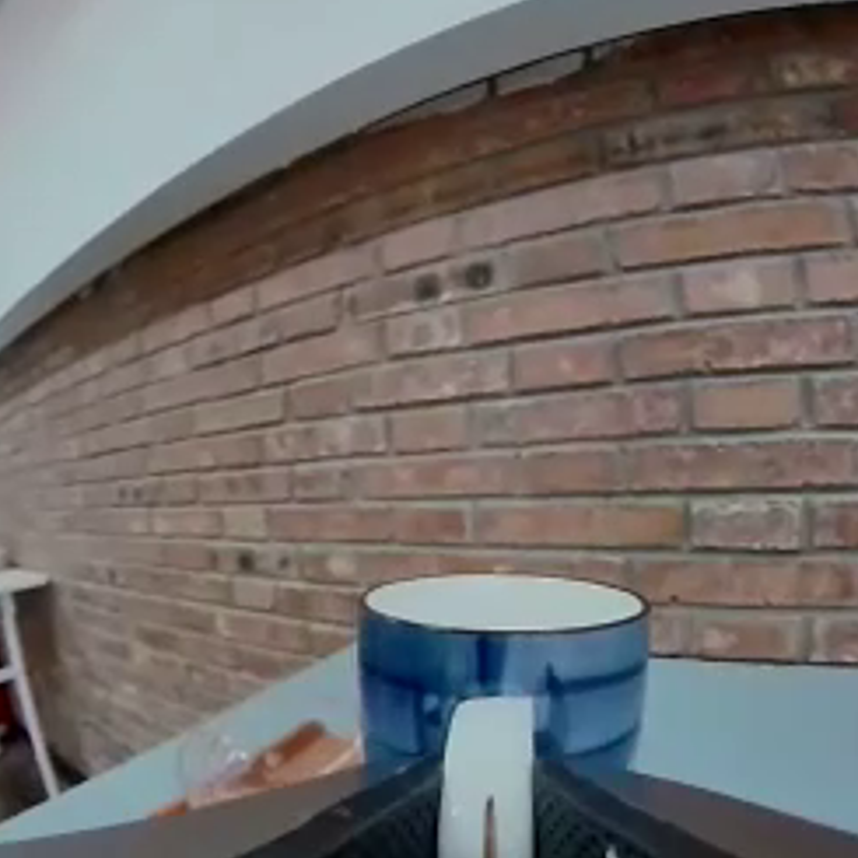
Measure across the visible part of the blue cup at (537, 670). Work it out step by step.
Physical size ~ 6.6 cm
Edge pixels: (358, 675), (646, 667)
Size in the image = sqrt((646 - 358)**2 + (675 - 667)**2) = 288 px
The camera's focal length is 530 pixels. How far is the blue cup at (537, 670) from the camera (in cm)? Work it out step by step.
Depth = focal length * physical size / size in the image = 530 * 6.6 / 288 = 12.1 cm
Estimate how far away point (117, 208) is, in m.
0.694
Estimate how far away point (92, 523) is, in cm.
105.5
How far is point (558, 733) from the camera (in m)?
0.109
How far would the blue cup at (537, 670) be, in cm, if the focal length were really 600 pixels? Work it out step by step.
Depth = focal length * physical size / size in the image = 600 * 6.6 / 288 = 13.8 cm
